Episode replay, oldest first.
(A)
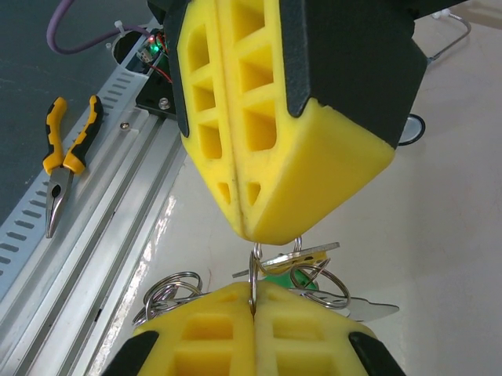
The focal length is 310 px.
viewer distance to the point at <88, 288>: 260 mm.
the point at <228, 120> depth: 75 mm.
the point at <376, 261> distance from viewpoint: 294 mm.
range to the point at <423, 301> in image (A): 279 mm.
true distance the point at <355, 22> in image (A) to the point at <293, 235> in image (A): 52 mm.
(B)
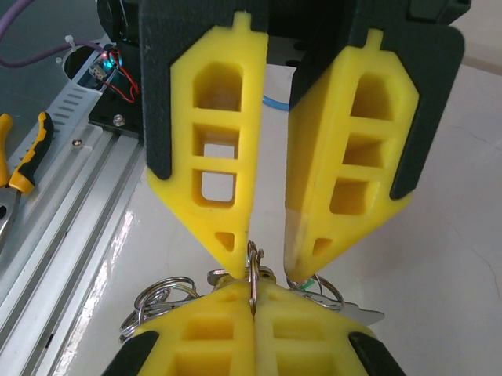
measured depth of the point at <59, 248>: 277 mm.
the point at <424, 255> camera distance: 343 mm.
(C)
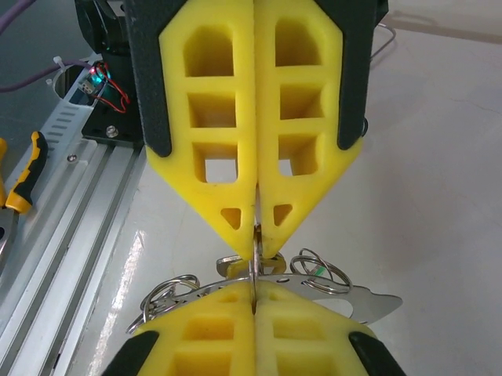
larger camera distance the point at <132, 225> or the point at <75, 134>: The point at <75, 134>.
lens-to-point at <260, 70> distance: 67 mm.
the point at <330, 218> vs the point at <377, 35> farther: The point at <377, 35>.
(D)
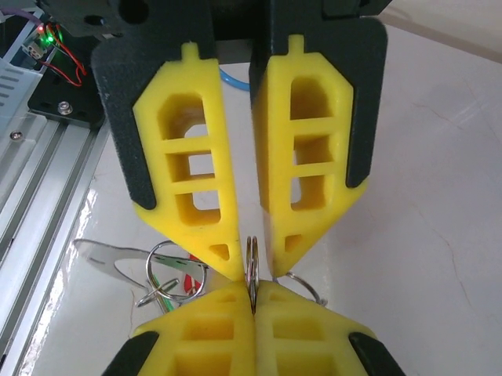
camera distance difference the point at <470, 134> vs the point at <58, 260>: 216 mm.
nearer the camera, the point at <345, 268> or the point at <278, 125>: The point at <278, 125>.
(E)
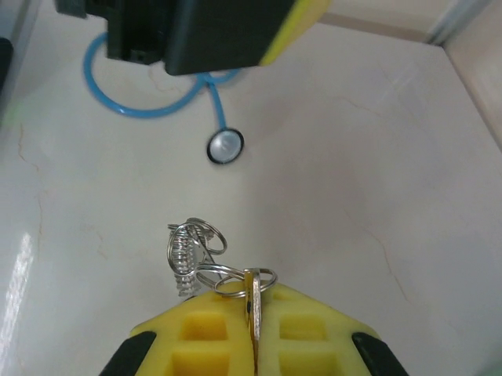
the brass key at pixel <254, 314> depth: 70 mm.
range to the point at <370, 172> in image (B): 75 mm.
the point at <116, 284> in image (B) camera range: 270 mm.
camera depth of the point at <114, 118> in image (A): 345 mm.
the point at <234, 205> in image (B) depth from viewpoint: 76 mm.
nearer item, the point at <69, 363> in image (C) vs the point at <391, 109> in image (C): The point at <69, 363> in image (C).
